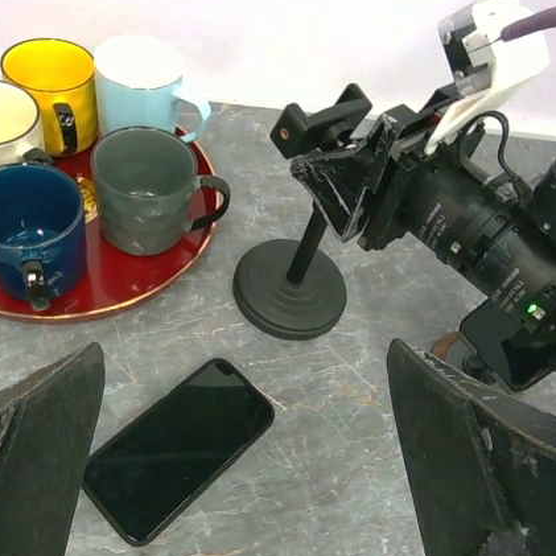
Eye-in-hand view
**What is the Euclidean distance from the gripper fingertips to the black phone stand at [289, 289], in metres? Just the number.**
0.34

